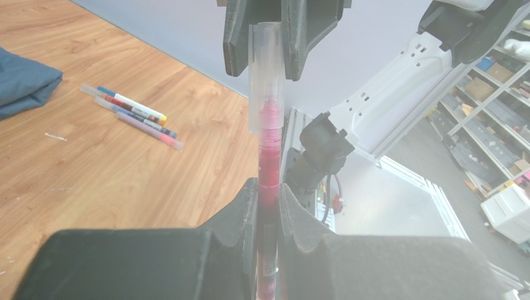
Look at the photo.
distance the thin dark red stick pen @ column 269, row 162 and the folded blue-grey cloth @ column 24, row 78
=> about 412 mm
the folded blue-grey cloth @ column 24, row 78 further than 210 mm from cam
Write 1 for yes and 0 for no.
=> 1
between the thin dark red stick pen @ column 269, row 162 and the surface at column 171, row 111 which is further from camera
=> the surface at column 171, row 111
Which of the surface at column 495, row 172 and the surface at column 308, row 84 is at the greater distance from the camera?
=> the surface at column 495, row 172
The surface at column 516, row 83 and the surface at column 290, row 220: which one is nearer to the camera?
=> the surface at column 290, row 220
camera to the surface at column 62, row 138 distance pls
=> about 370 mm
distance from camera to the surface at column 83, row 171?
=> about 350 mm
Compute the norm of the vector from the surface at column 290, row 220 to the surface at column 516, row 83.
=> about 5336 mm
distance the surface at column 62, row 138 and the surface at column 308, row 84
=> about 584 mm
